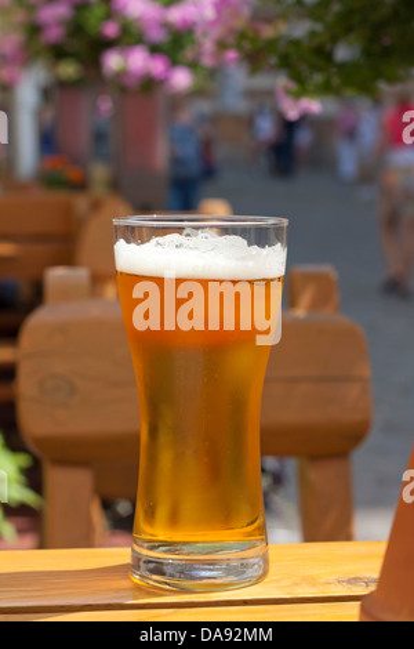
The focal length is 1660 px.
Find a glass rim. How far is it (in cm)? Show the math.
Pixel: (200, 221)
Edges: (112, 220), (289, 221)
Size in pixels = √((289 - 112)² + (221 - 220)²) = 177 px
Physical size ≈ 8.6 cm
Depth = focal length · physical size / size in pixels = 1660 · 8.6 / 177 = 80.7 cm
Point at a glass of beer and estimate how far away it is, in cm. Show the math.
Pixel: (200, 391)
Edges: (198, 590), (200, 217)
Size in pixels = √((200 - 198)² + (590 - 217)²) = 373 px
Physical size ≈ 17.6 cm
Depth = focal length · physical size / size in pixels = 1660 · 17.6 / 373 = 78.3 cm
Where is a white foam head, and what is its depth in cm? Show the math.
Pixel: (200, 257)
Edges: (115, 254), (284, 260)
Size in pixels = √((284 - 115)² + (260 - 254)²) = 169 px
Physical size ≈ 8.0 cm
Depth = focal length · physical size / size in pixels = 1660 · 8.0 / 169 = 78.6 cm
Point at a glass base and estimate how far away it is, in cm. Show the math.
Pixel: (199, 565)
Edges: (131, 565), (268, 565)
Size in pixels = 268 - 131 = 137 px
Physical size ≈ 6.4 cm
Depth = focal length · physical size / size in pixels = 1660 · 6.4 / 137 = 77.5 cm
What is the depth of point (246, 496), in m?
0.80
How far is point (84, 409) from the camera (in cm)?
108.4
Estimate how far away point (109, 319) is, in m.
1.10
